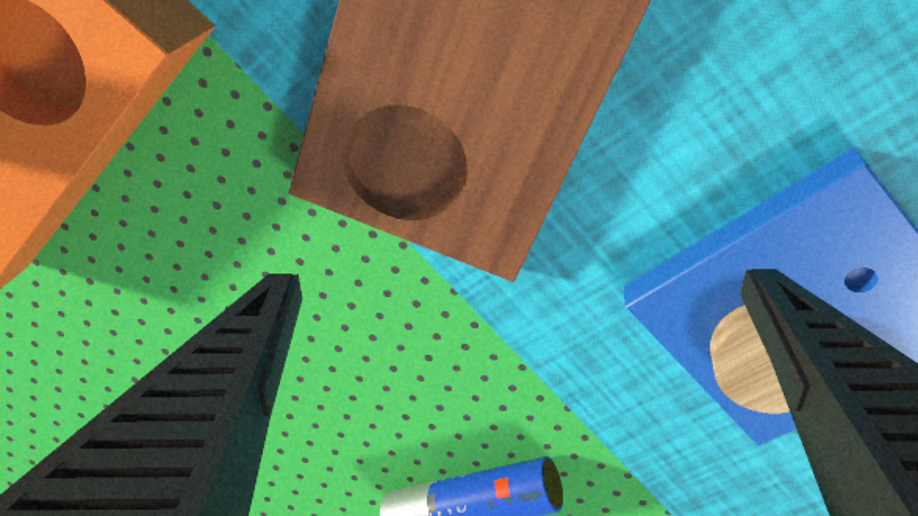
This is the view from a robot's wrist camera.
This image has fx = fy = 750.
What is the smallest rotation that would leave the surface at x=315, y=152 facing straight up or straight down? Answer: 0 degrees.
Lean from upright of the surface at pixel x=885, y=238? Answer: 90 degrees.
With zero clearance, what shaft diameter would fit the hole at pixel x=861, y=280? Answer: 8 mm.
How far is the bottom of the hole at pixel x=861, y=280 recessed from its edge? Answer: 3 mm.
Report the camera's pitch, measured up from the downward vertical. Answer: 35 degrees.
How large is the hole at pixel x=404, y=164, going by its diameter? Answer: 35 mm.
